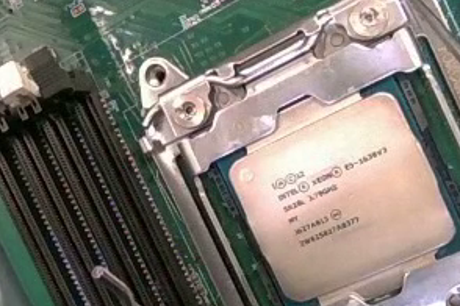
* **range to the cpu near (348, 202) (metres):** 0.143
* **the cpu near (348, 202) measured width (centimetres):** 4.3
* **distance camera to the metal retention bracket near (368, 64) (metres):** 0.138
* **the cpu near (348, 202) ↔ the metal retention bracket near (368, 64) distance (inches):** 1.2
